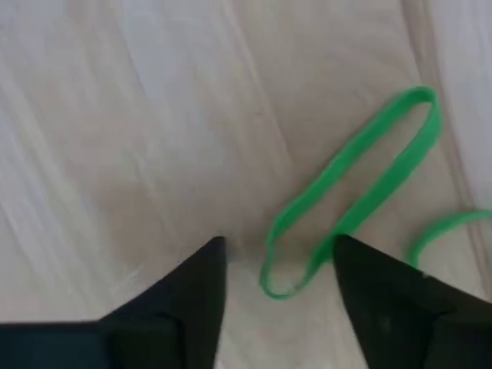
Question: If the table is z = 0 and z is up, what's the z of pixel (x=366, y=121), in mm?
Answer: It's 0 mm up.

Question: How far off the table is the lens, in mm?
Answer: It's 102 mm up.

